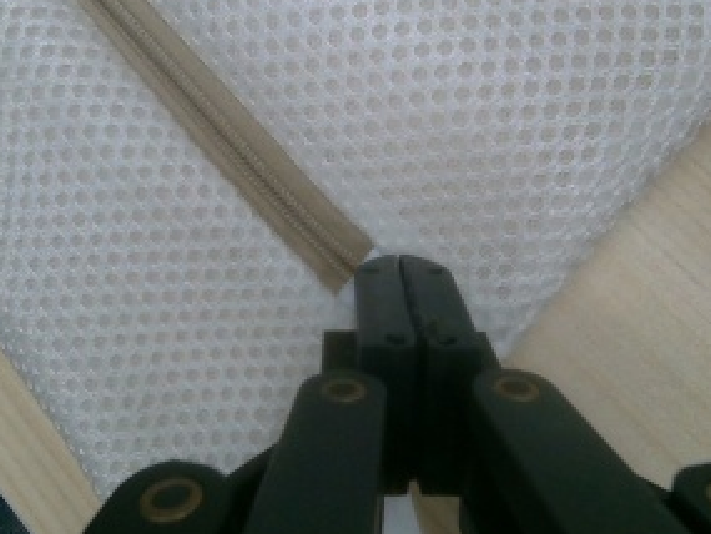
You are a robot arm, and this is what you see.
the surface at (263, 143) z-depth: 11.5 cm.
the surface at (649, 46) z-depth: 10.5 cm.
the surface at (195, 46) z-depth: 11.7 cm.
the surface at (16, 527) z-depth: 18.7 cm.
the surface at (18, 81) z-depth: 11.8 cm.
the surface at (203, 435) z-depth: 9.7 cm.
